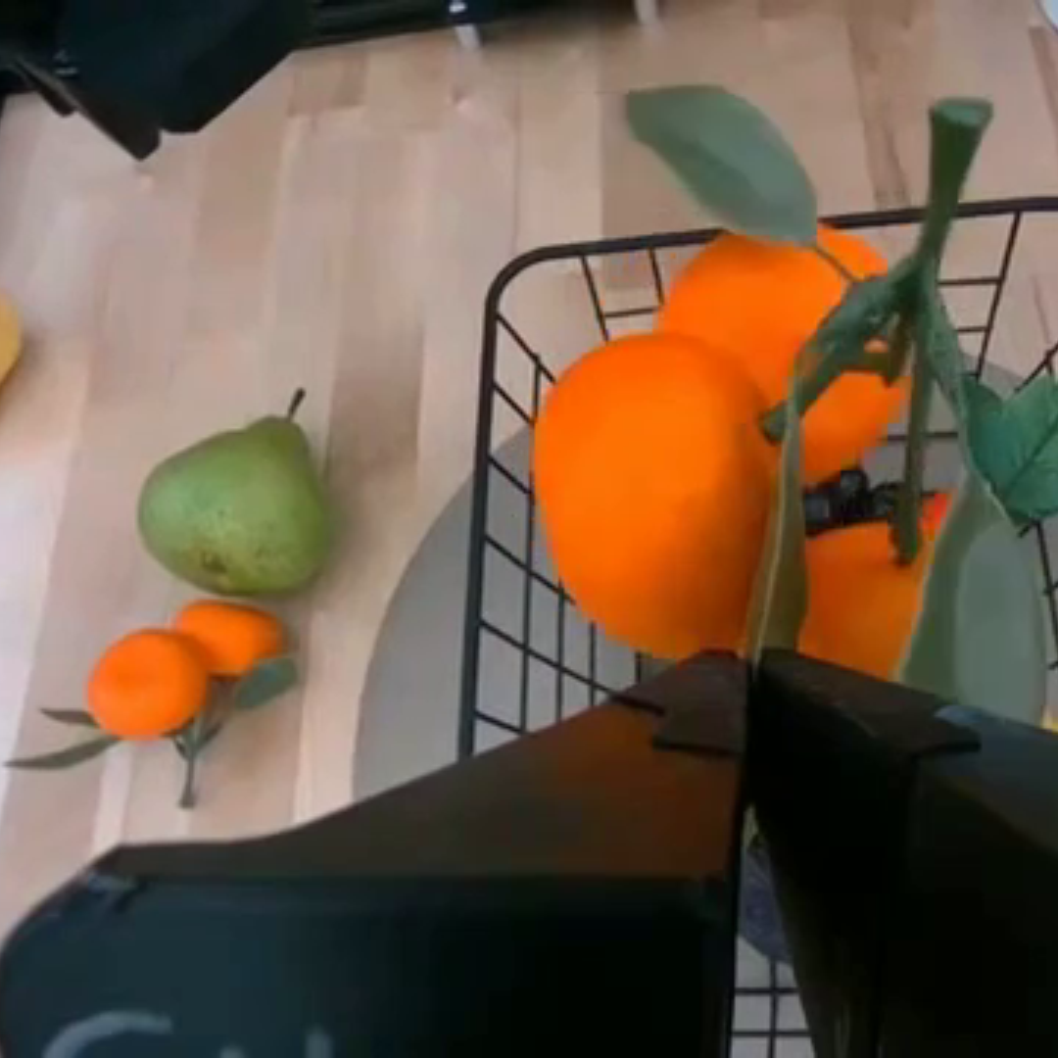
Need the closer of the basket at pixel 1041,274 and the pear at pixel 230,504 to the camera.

the pear

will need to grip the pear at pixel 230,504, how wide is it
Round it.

8 centimeters

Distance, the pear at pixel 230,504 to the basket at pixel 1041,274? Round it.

39 centimeters

